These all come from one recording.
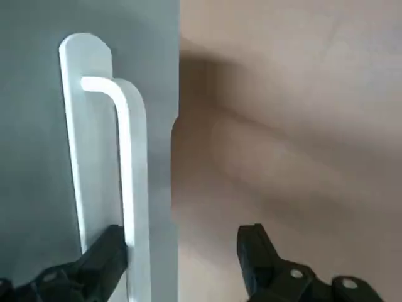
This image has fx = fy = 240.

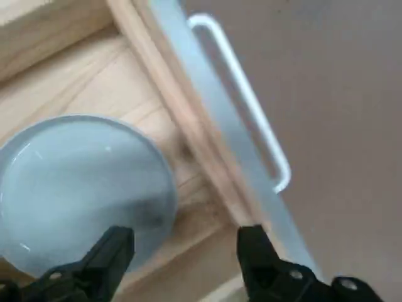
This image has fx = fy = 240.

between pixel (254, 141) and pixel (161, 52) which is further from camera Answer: Pixel (254, 141)
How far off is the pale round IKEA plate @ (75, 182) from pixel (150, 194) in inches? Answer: About 3.1 inches
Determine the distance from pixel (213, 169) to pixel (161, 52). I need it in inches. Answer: About 3.9 inches
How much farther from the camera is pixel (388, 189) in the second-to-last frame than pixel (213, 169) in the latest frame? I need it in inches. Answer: 3.1 inches
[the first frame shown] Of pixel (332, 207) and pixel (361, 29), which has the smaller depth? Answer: Pixel (361, 29)
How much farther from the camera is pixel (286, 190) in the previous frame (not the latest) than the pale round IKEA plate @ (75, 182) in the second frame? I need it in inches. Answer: 3.5 inches
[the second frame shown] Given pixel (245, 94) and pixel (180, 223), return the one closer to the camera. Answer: Pixel (245, 94)
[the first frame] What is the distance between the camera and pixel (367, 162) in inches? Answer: About 11.3 inches
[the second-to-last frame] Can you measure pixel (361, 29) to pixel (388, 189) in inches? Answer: About 7.3 inches
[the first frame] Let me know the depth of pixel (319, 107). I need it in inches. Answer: About 11.8 inches
